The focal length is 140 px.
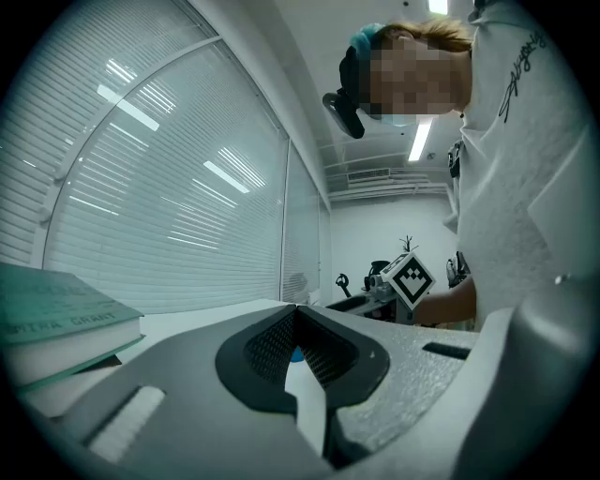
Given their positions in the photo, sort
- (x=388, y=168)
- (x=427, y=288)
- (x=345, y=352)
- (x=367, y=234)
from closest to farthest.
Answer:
(x=345, y=352), (x=427, y=288), (x=388, y=168), (x=367, y=234)

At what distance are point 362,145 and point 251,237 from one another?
2928mm

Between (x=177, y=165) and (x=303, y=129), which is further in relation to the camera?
(x=303, y=129)

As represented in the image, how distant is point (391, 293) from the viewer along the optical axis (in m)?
0.19

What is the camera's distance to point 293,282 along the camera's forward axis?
1203mm

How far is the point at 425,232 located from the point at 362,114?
9.039 feet

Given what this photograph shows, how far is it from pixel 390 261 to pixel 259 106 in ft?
10.97

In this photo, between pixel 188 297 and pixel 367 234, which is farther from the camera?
pixel 367 234

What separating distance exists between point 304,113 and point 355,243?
109.88 inches

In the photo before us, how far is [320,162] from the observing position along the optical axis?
2682mm

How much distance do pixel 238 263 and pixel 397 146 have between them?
345.7 cm

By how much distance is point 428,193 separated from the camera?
108.13 inches

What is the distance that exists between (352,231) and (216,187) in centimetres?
312.4

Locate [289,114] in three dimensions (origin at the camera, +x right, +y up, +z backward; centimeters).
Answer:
(-11.5, 141.3, -137.3)

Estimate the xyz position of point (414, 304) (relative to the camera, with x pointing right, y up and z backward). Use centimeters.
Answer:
(17.3, -10.5, -16.3)

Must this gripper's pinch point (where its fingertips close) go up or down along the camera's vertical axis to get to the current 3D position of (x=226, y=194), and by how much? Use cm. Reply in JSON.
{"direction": "up", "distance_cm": 24.3}

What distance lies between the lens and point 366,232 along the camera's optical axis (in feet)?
10.15

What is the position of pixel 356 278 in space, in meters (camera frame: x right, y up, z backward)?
(1.252, -0.969, -2.865)

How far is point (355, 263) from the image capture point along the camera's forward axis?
2967 millimetres

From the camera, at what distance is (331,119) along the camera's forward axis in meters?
1.97

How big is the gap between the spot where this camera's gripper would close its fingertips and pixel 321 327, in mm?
34

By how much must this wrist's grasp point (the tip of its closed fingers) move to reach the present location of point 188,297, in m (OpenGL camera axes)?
(-0.405, -0.176, -0.299)

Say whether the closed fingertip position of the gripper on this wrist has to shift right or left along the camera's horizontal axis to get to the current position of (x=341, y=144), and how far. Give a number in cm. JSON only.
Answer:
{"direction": "right", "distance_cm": 84.1}

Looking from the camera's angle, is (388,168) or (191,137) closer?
(191,137)

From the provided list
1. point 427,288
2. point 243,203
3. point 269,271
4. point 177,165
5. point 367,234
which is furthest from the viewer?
point 367,234

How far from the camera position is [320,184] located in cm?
249.4

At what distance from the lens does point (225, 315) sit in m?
0.41
